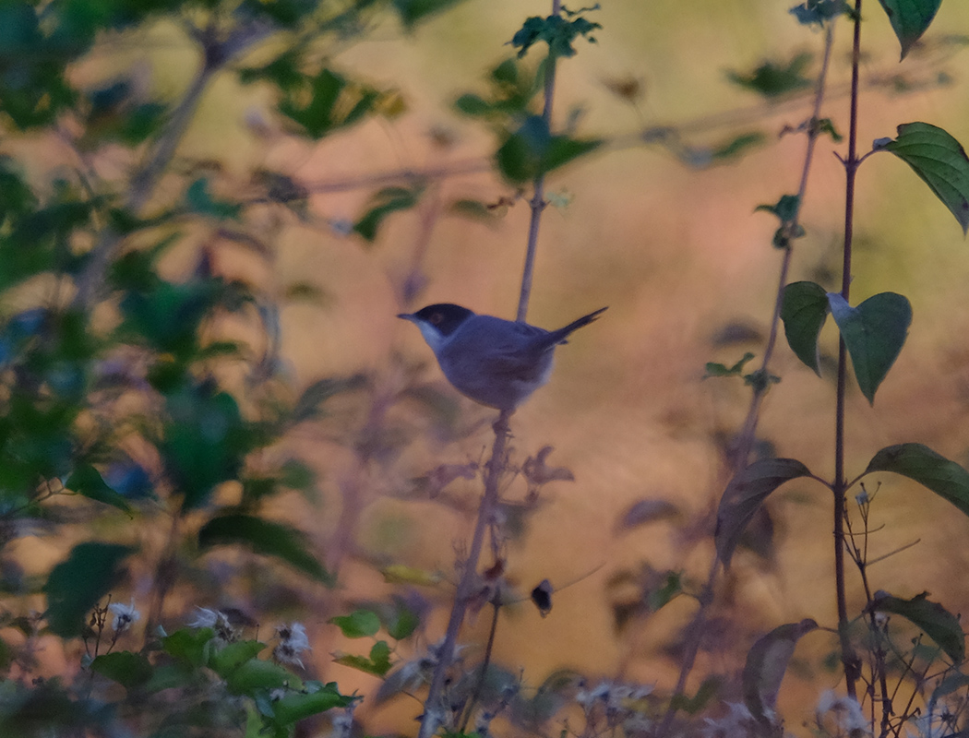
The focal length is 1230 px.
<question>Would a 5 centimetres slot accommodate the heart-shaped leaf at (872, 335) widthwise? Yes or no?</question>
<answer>yes</answer>
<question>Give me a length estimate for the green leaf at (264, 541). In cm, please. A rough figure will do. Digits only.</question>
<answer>6</answer>
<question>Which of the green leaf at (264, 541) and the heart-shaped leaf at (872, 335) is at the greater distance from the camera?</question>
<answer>heart-shaped leaf</answer>
